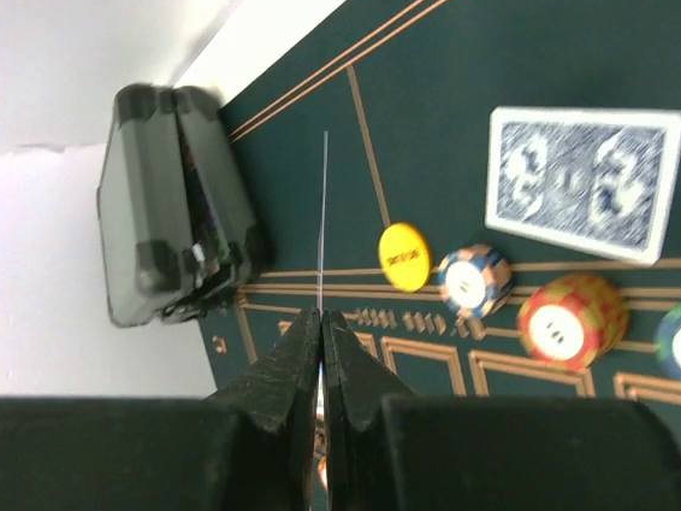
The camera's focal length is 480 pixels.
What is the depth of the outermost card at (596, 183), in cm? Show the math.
Real span: about 8.6 cm
Edges: (489, 177), (672, 188)
Span in the image = sqrt((672 - 489)^2 + (188 - 177)^2) = 183 px
Depth = focal length * real span / span in the image = 480 * 8.6 / 183 = 22.6 cm
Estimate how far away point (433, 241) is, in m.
0.306
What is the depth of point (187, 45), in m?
0.488
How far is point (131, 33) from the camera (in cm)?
43.5
